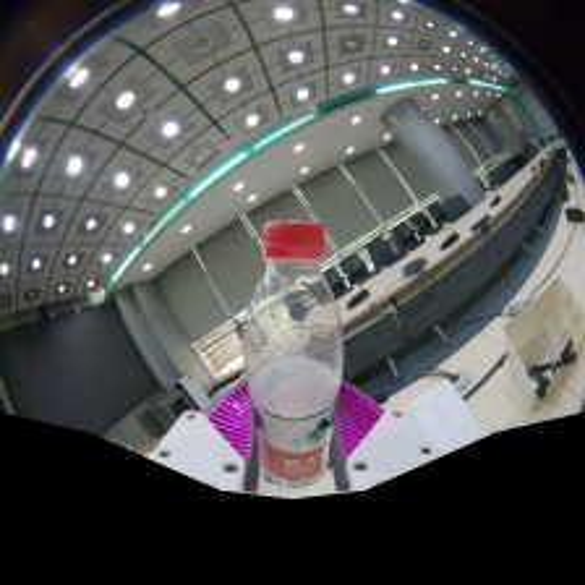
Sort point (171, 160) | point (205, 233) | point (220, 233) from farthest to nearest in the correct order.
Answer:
1. point (220, 233)
2. point (205, 233)
3. point (171, 160)

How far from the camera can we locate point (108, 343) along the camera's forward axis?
9.950 ft

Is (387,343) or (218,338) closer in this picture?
(387,343)

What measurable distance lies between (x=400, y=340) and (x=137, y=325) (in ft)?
15.205

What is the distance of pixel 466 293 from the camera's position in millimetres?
1635

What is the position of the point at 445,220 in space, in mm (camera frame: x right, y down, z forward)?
(3832, -1787, 4630)

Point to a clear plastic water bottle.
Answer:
(293,353)

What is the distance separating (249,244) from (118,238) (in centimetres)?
296.7

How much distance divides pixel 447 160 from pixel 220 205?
424.1cm

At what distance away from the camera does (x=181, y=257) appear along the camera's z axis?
4994 mm

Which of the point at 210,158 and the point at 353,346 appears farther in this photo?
the point at 210,158

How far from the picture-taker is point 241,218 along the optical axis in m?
5.030

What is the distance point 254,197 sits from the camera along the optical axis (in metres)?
4.406

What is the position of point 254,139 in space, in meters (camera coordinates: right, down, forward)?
(-0.573, -2.206, 2.753)

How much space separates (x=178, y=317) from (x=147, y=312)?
39.42 inches

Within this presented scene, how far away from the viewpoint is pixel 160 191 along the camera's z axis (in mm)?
2375

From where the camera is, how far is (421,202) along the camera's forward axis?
492.6cm

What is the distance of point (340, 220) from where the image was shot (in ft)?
16.555
